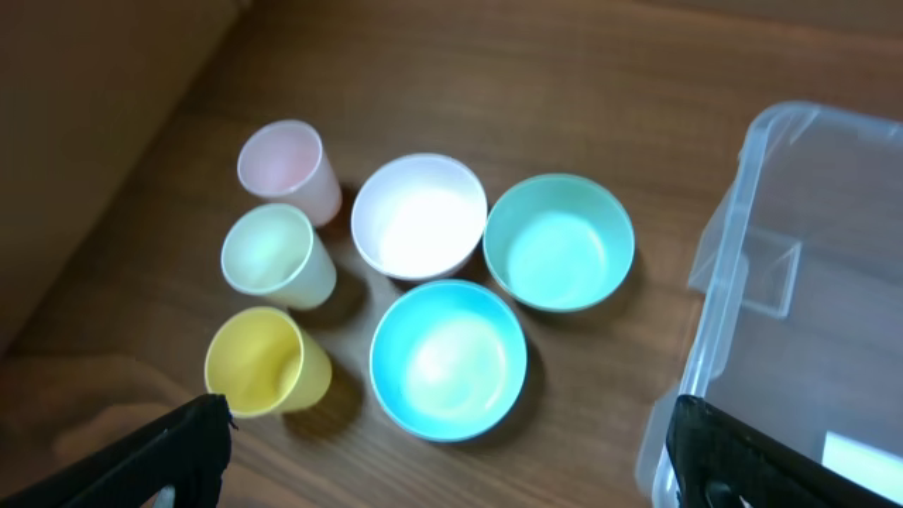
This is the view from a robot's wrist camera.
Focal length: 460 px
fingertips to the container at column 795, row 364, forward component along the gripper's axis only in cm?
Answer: roughly 20.8 cm
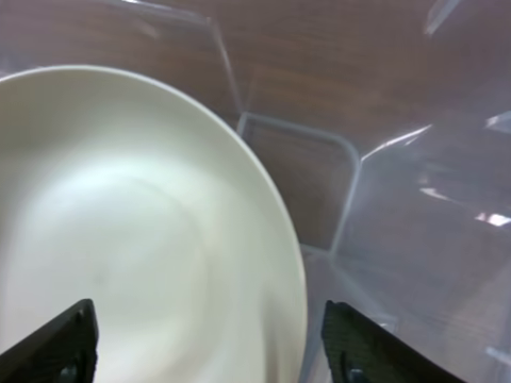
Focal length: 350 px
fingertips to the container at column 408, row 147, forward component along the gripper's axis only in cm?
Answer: roughly 12.3 cm
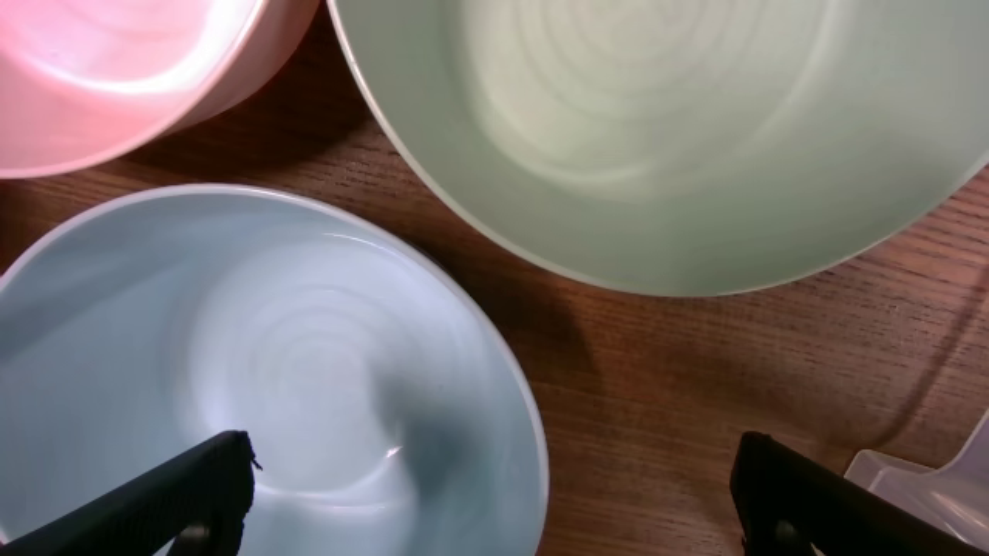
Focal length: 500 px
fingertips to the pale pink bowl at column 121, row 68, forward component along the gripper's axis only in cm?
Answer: roughly 6.6 cm
